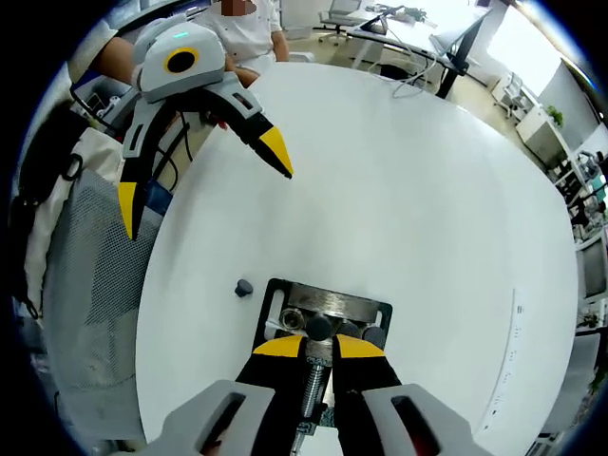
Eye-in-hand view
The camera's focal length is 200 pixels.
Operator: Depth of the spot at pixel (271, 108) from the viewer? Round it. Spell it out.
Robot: Thirty centimetres
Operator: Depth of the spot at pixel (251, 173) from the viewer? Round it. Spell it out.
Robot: Twenty-five centimetres
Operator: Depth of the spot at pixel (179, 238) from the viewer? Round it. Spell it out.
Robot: Twenty-two centimetres
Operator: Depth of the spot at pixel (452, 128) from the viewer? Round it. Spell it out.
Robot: Thirty-one centimetres
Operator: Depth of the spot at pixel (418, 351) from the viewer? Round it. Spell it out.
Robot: Nineteen centimetres
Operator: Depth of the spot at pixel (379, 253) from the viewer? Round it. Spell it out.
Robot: Twenty-two centimetres
